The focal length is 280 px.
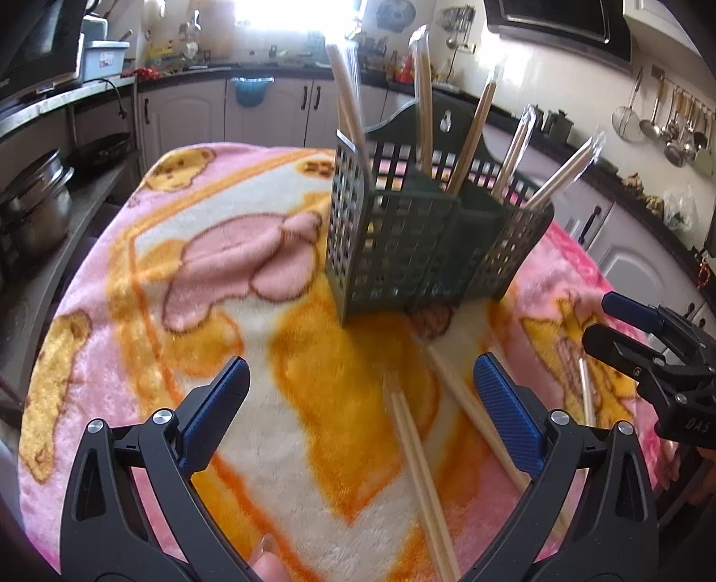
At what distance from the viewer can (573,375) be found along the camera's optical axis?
0.20m

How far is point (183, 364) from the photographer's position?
154 mm

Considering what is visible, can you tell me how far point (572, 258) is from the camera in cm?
39.2

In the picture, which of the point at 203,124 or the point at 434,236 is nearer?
the point at 434,236

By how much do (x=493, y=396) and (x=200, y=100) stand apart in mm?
1369

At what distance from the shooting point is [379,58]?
4.500ft

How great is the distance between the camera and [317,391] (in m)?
0.16

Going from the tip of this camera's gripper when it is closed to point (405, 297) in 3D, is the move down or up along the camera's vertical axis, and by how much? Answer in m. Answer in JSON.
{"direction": "up", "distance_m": 0.025}

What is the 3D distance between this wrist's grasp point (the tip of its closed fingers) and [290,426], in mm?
63

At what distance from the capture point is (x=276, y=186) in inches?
13.84

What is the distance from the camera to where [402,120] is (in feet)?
0.58

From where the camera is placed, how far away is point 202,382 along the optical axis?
14.9cm

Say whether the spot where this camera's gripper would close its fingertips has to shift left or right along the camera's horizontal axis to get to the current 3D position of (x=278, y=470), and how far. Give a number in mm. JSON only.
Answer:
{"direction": "left", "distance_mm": 43}

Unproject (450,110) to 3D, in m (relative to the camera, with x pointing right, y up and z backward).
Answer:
(0.074, 0.140, -0.180)

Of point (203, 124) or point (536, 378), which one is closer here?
point (536, 378)

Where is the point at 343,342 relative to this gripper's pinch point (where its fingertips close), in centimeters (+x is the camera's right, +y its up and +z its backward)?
(-1.0, -0.6, -6.4)

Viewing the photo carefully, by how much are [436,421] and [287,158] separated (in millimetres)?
458

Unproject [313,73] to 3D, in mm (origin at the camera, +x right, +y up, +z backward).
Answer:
(-204, 989, -998)

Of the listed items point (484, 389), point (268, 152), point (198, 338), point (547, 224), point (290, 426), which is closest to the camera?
point (484, 389)

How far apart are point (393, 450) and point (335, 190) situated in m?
0.18

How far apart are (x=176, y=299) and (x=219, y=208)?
0.488 feet

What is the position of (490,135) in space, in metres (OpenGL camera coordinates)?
(0.467, 0.527, -0.787)

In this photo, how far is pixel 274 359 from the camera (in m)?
0.17

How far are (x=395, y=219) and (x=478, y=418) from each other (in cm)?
14.2

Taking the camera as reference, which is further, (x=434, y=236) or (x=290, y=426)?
(x=434, y=236)

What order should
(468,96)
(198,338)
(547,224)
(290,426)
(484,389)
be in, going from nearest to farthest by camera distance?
(484,389) < (290,426) < (198,338) < (547,224) < (468,96)

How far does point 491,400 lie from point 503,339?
15.3 cm
